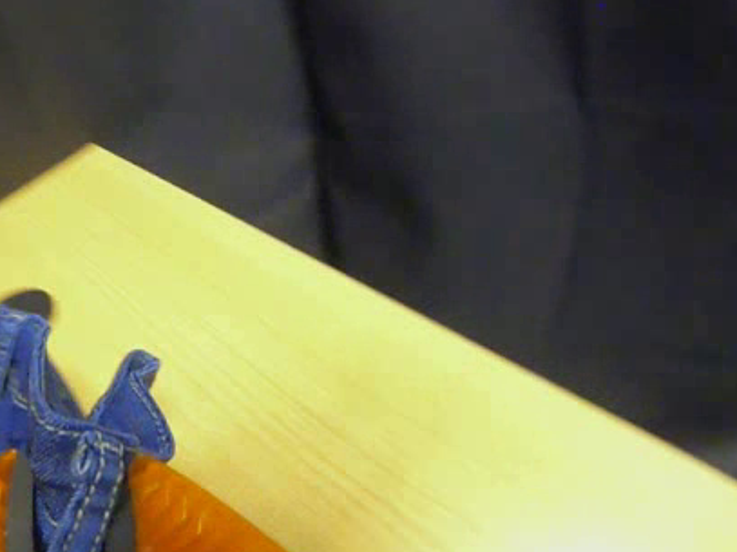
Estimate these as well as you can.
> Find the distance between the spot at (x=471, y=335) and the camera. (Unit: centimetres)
About 64.0 cm.
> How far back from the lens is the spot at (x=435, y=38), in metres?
About 0.442 m.
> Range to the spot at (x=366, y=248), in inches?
About 24.3 in.
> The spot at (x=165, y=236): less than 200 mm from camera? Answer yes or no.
No.
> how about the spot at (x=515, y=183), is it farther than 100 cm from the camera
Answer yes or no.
No.
